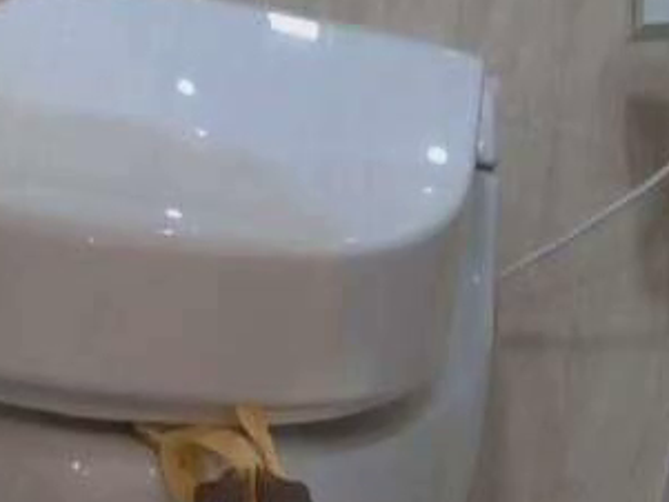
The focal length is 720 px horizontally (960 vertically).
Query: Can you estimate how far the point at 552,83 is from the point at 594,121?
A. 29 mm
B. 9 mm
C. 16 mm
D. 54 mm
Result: D. 54 mm
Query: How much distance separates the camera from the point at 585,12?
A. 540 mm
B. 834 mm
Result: B. 834 mm
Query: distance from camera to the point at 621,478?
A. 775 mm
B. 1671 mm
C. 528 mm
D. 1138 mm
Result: A. 775 mm
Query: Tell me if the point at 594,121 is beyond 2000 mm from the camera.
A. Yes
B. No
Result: B. No
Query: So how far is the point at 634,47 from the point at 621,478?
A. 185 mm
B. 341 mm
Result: B. 341 mm
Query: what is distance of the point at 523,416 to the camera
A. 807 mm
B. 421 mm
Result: A. 807 mm
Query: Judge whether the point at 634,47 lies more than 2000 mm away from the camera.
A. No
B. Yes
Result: A. No
